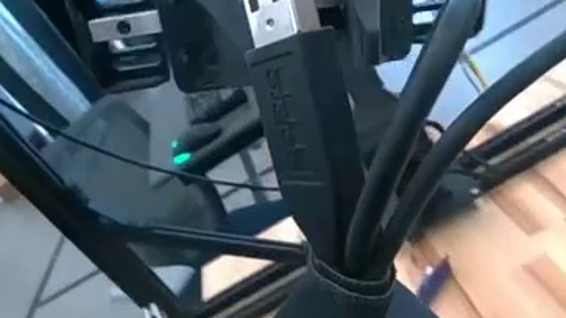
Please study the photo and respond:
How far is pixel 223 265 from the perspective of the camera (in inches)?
31.26

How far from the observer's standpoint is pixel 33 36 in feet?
16.117

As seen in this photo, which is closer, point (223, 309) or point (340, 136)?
point (340, 136)

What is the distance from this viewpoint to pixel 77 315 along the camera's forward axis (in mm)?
2573

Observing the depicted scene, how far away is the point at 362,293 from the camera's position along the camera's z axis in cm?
8.4

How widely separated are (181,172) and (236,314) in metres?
0.446

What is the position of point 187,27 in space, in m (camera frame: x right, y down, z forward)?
(-0.039, -0.053, 0.212)

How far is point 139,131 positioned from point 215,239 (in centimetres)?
100.2

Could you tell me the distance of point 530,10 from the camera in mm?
2812

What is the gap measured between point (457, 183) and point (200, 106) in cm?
72.2

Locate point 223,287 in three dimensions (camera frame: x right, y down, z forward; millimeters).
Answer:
(-88, 192, 742)

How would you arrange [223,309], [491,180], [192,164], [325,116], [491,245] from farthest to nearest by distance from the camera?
[192,164], [223,309], [491,180], [491,245], [325,116]

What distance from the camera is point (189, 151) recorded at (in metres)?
1.086

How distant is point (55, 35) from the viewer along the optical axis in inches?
197.10

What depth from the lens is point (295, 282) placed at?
664mm

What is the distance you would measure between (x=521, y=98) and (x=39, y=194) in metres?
0.658

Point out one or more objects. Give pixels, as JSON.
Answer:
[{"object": "bundled black USB cable", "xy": [332, 120]}]

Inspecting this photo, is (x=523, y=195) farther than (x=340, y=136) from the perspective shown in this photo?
Yes
